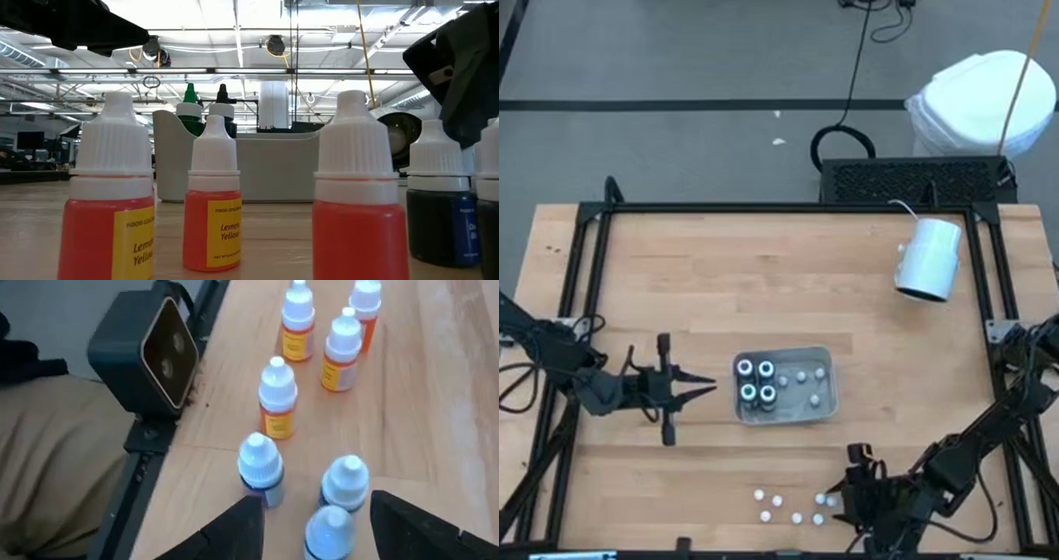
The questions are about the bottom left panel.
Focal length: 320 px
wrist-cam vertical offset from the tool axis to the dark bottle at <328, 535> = 1 cm down
